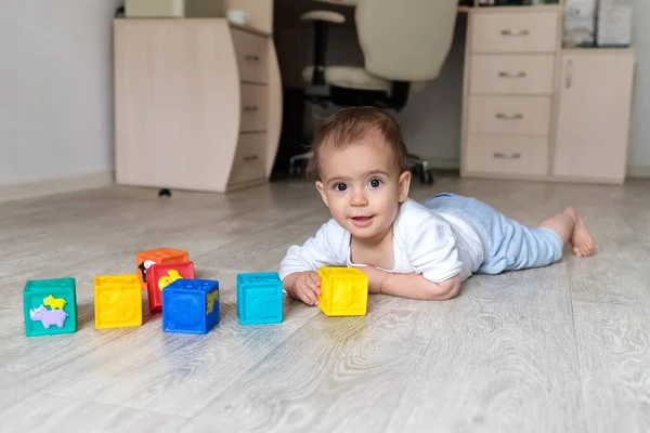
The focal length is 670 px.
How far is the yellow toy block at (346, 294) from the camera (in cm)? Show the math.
Opposite edges: (343, 266), (343, 316)
Actual size ≈ 7.1 cm
Size in the image = 316 − 266 = 50 px
Distance = focal length × actual size ÷ size in the image = 670 × 7.1 ÷ 50 = 95.1 cm
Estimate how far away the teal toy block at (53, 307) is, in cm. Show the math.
Opposite edges: (49, 278), (49, 335)
Actual size ≈ 7.2 cm
Size in the image = 335 − 278 = 57 px
Distance = focal length × actual size ÷ size in the image = 670 × 7.2 ÷ 57 = 84.6 cm
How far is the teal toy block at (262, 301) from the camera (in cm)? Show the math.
Opposite edges: (258, 272), (258, 324)
Actual size ≈ 7.2 cm
Size in the image = 324 − 272 = 52 px
Distance = focal length × actual size ÷ size in the image = 670 × 7.2 ÷ 52 = 92.8 cm
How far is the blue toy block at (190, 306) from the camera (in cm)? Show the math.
Opposite edges: (162, 306), (219, 306)
Actual size ≈ 7.6 cm
Size in the image = 219 − 162 = 57 px
Distance = focal length × actual size ÷ size in the image = 670 × 7.6 ÷ 57 = 89.3 cm
